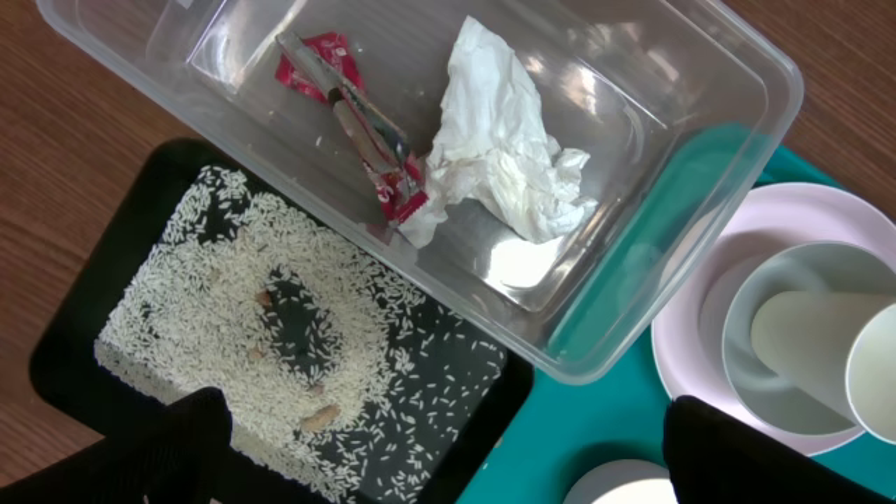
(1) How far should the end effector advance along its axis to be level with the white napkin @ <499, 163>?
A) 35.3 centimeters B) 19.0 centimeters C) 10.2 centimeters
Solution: B)
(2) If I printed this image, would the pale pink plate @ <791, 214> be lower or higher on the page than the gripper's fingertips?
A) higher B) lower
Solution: A)
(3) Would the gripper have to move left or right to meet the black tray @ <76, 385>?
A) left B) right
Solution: A)
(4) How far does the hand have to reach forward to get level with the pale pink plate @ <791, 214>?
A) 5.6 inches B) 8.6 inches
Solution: B)
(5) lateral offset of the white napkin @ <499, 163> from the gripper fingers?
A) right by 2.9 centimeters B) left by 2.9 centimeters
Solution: A)
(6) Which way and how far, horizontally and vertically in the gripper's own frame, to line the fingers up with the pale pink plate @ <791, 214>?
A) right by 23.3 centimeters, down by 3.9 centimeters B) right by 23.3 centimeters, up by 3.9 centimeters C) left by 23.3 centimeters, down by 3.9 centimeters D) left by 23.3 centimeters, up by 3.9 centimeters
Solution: A)
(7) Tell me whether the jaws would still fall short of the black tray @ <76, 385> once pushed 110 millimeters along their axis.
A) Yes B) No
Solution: A)
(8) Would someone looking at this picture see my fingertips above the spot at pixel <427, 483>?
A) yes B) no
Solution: A)
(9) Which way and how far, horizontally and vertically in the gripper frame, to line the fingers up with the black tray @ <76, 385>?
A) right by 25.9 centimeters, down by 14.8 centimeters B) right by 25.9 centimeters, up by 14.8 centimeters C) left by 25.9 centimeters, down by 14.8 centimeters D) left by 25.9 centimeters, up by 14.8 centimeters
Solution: C)
